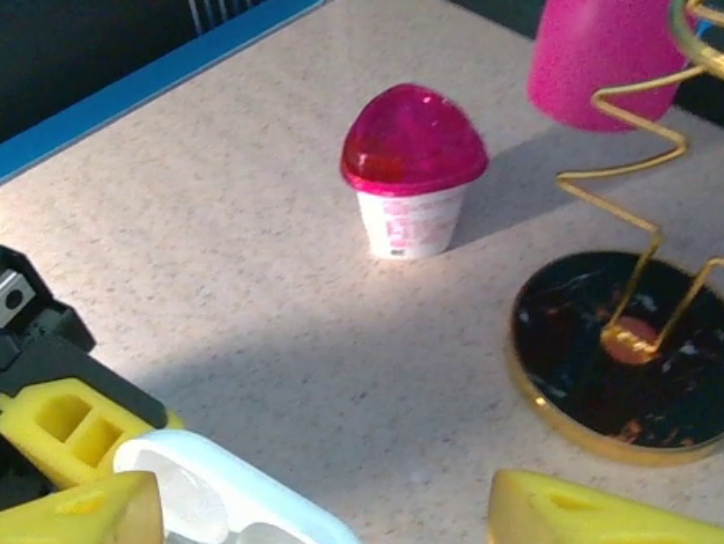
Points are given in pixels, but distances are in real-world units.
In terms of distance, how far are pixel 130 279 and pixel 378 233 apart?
0.203 m

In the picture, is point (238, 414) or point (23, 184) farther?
point (23, 184)

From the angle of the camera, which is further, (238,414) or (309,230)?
(309,230)

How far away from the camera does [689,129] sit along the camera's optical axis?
582 millimetres

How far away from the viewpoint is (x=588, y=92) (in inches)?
13.65

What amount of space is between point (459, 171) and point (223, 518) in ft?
1.094

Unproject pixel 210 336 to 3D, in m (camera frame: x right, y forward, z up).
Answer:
(-0.113, 0.467, -0.048)

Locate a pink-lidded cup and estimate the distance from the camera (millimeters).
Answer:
[412,179], 419 millimeters

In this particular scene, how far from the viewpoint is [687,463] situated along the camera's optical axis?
15.62 inches

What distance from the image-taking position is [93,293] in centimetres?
49.5

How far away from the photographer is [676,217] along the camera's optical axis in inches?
20.46

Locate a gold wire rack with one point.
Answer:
(632, 344)

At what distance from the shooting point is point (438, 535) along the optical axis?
377 mm

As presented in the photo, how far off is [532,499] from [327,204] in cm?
47.6

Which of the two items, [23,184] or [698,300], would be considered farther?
[23,184]

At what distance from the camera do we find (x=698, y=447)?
0.384m

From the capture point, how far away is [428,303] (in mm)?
478

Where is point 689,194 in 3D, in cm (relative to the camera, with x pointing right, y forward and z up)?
(26.4, 53.4, 6.3)

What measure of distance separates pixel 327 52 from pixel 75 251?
0.340 metres
